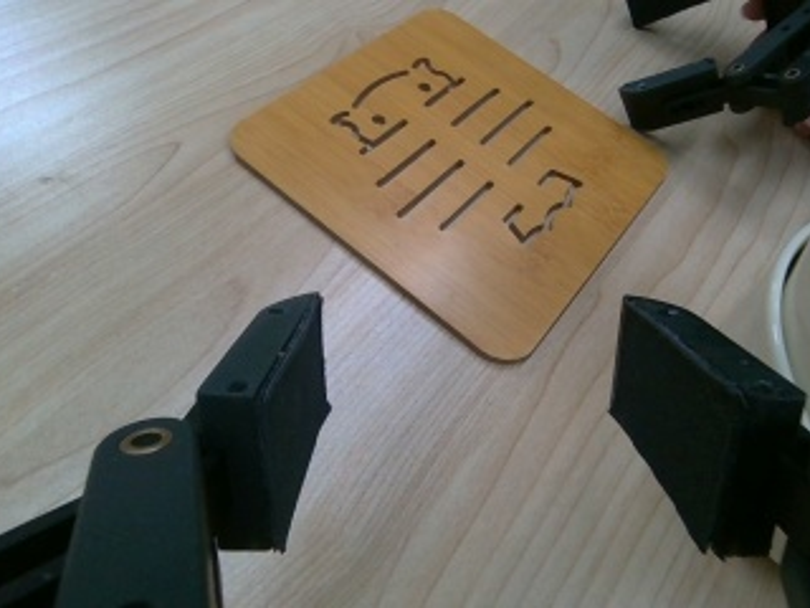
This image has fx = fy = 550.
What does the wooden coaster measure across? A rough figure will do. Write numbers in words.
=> One hundred forty millimetres.
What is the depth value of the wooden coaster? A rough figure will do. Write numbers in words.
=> Two hundred twenty-two millimetres.
